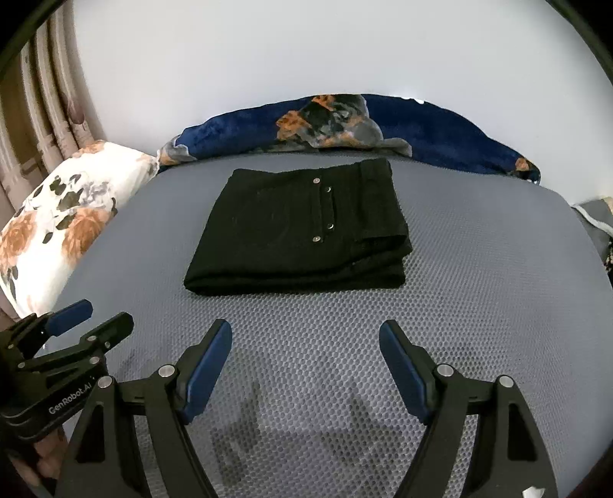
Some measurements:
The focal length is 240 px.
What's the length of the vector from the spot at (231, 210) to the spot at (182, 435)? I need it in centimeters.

Approximately 31.1 centimeters.

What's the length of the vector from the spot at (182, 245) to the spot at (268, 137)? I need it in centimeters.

Approximately 30.4 centimeters.

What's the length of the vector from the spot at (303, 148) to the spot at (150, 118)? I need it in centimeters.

Approximately 56.1 centimeters.

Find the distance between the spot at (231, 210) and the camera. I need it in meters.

0.323 meters or so.

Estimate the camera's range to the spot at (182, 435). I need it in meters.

0.045 meters or so.

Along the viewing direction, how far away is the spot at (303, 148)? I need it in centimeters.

It's 47.5 centimeters away.

